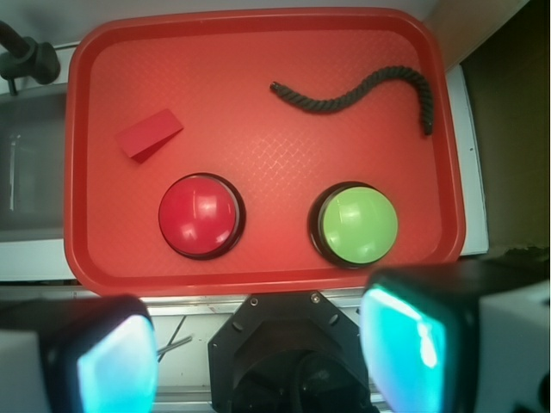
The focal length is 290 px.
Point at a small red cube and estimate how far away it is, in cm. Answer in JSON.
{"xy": [148, 134], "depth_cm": 28.9}
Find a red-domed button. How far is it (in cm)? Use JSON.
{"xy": [199, 215], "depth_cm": 26.3}
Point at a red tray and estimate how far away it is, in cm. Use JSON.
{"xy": [257, 35], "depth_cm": 31.3}
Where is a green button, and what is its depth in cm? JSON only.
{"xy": [358, 224], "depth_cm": 26.4}
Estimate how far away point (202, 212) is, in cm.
26.3
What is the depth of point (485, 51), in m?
0.288
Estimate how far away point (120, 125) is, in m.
0.302
